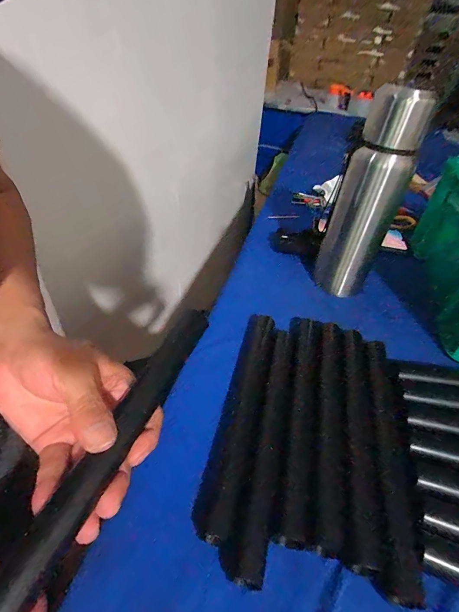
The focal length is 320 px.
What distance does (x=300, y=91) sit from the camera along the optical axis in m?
1.450

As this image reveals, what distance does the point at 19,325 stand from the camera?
0.249m

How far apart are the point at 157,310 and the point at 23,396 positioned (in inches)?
27.04

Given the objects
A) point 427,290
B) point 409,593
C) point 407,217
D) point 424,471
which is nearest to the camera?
point 409,593

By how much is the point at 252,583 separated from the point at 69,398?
0.561ft

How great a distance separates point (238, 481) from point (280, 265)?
0.342 meters

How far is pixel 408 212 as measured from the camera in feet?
1.655

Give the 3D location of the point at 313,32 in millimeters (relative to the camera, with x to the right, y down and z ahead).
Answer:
(526, -1701, 1993)

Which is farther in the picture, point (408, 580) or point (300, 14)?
point (300, 14)

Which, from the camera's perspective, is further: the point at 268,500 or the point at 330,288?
the point at 330,288

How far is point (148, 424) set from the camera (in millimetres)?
232

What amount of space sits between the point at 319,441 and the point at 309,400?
0.038 metres

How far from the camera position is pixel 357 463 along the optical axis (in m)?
0.269

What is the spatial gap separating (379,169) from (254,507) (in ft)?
1.097

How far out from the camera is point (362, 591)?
0.710 feet

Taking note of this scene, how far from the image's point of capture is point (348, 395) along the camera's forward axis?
30.8 cm

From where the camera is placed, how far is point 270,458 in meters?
0.275

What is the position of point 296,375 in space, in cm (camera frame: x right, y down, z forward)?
(6.8, 6.9, 32.5)

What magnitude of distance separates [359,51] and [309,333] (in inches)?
102.06

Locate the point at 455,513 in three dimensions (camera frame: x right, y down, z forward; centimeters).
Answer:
(16.9, 15.5, 24.3)

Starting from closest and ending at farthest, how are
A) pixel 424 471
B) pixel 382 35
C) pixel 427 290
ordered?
1. pixel 424 471
2. pixel 427 290
3. pixel 382 35

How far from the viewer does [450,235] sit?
440 millimetres

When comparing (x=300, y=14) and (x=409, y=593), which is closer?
(x=409, y=593)
